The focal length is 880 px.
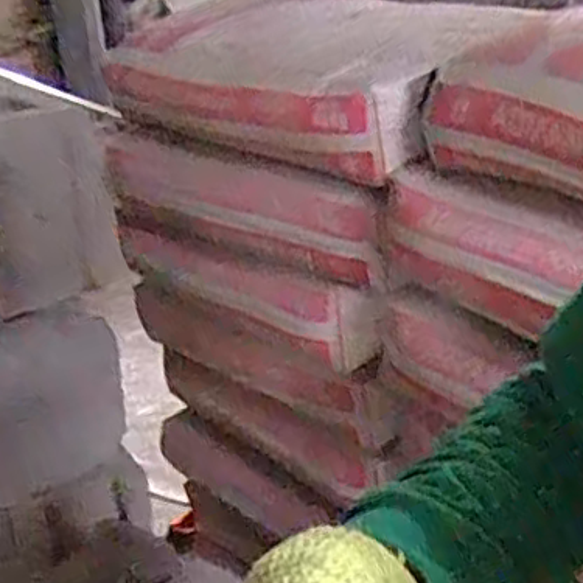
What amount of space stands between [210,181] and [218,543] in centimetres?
58.8

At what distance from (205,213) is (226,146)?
90mm

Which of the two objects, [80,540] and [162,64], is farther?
[162,64]

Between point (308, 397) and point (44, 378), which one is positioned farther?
point (308, 397)

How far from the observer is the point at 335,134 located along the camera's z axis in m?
0.877

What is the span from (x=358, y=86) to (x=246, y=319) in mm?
342

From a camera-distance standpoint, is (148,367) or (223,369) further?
(148,367)

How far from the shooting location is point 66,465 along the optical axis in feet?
3.146

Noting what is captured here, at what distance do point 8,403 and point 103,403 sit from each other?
10.2 cm

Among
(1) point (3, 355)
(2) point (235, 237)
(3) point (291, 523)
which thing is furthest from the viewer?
(3) point (291, 523)

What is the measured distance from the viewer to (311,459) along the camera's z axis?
1114mm

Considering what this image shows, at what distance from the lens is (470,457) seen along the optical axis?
0.362m

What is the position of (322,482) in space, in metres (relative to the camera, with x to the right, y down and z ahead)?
(0.040, 0.244, 1.120)

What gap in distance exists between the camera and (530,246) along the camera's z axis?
2.338ft

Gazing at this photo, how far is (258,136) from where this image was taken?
0.967m

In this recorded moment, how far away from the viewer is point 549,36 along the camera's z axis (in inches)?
30.15

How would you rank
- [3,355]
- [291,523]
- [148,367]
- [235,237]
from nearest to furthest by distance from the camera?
[3,355], [235,237], [291,523], [148,367]

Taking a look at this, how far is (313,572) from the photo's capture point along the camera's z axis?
0.270 meters

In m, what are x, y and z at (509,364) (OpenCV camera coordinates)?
(0.196, 0.066, 0.783)

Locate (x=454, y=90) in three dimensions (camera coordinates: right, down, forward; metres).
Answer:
(0.142, -0.174, 0.764)

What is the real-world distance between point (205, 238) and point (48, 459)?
1.022ft

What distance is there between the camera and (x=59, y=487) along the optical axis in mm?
951

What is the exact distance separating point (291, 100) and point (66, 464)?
0.450 m
